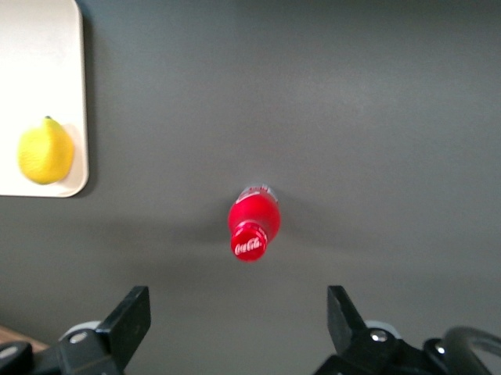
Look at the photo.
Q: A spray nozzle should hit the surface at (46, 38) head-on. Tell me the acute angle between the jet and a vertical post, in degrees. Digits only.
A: 0
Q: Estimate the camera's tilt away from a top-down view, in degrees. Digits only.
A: 8
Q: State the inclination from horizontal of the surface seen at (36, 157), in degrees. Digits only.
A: 8
